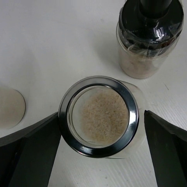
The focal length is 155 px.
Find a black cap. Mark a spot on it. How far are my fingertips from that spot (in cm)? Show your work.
Where the fingertips would meet: at (103, 114), depth: about 14.9 cm
Black cap: at (150, 35), depth: about 12.9 cm
Forward = object depth - fingertip depth = 12.9 - 14.9 = -2.0 cm
Right of the fingertips: about 4.0 cm
Down from the fingertips: about -6.9 cm
Straight-line distance = sqrt(forward^2 + right^2 + down^2) = sqrt((-2.0)^2 + 4.0^2 + (-6.9)^2) = 8.2 cm
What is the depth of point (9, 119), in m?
0.212
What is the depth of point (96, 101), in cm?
13.8
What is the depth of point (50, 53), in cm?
24.9
